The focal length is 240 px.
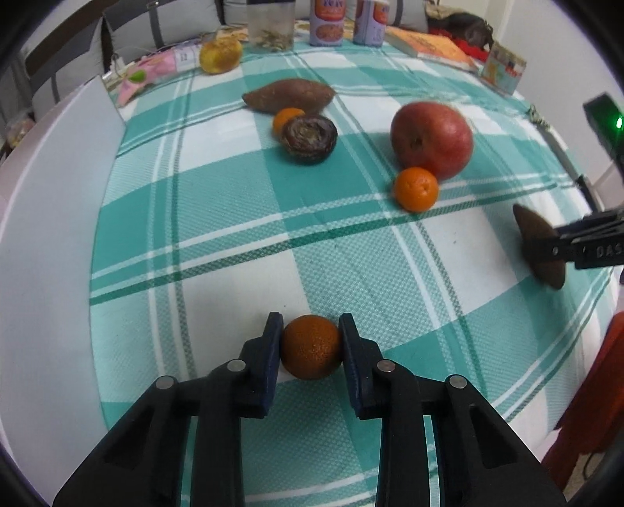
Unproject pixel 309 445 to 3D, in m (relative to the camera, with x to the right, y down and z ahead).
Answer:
(0.000, 0.105, 0.105)

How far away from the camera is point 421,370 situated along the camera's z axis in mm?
121

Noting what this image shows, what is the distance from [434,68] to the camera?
12.19 inches

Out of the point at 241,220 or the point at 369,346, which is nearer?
the point at 369,346

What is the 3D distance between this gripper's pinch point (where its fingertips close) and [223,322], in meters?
0.051

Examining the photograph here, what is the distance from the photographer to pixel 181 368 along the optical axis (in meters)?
0.121

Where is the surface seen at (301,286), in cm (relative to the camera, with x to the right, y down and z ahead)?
(-0.5, 1.7, 14.3)

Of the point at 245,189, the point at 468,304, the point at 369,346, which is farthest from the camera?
the point at 245,189

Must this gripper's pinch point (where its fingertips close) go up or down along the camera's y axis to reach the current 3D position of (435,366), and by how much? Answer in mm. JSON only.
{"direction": "down", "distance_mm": 31}

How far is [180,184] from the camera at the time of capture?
0.577 ft

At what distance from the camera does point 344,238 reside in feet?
0.511

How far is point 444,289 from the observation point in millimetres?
143

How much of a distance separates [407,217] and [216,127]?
0.654 ft

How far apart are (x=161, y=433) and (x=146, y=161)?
24.4cm

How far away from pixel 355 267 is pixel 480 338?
0.103m

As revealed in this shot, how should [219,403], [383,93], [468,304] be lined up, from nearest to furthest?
[219,403] < [468,304] < [383,93]

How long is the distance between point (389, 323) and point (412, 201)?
0.084m

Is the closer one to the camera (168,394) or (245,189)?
(168,394)

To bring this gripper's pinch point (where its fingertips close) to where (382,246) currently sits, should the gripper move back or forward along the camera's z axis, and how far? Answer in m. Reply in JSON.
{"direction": "forward", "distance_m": 0.024}

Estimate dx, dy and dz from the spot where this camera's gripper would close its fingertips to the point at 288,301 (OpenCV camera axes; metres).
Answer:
(-0.012, -0.009, 0.009)

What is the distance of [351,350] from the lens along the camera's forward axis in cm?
8.8

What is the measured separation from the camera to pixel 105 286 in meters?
0.139

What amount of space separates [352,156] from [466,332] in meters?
0.160

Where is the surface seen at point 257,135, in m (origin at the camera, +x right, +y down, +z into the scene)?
(-0.047, -0.113, 0.198)

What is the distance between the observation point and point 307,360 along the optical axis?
103 mm

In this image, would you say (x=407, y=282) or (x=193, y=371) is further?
(x=407, y=282)

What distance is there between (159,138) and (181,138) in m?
0.035
